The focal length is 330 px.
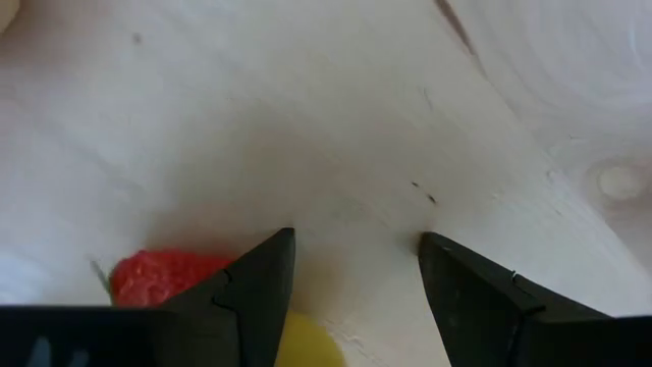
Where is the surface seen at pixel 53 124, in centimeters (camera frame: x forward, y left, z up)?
(9.3, 7.8, 1.8)

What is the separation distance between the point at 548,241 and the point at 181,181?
118 millimetres

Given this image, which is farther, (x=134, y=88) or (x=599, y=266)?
(x=599, y=266)

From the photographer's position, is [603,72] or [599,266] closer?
[603,72]

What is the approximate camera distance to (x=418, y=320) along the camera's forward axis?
0.117 meters

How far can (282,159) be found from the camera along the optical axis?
0.317 feet

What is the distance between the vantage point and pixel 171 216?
4.04 inches

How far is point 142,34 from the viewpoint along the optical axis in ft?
0.279

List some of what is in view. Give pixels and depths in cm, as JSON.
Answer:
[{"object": "strawberry", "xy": [163, 275], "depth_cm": 9.9}]

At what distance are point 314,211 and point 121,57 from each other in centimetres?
6.8

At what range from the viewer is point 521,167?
98mm

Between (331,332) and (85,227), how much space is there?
8.9cm

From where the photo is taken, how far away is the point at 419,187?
0.100 metres

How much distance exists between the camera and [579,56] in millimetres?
88

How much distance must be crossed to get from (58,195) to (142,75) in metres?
0.047

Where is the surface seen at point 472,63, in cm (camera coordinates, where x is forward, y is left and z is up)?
(8.8, -3.8, 3.3)

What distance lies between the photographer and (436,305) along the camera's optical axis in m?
0.091
